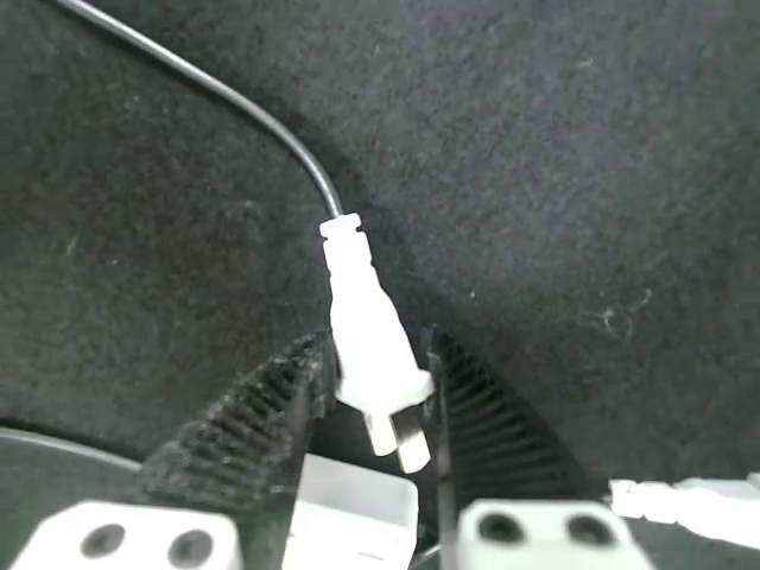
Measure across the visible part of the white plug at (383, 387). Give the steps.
Real size ~ 5.3 cm
Endpoints: (323, 251), (420, 469)
Size in pixels = sqrt((420 - 323)**2 + (469 - 251)**2) = 239 px
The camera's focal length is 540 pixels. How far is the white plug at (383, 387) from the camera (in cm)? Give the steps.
Depth = focal length * real size / size in pixels = 540 * 5.3 / 239 = 12.0 cm
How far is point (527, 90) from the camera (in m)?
0.105
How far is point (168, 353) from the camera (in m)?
0.129
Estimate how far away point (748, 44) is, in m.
0.101
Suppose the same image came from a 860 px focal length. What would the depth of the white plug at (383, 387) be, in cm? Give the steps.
Depth = focal length * real size / size in pixels = 860 * 5.3 / 239 = 19.1 cm
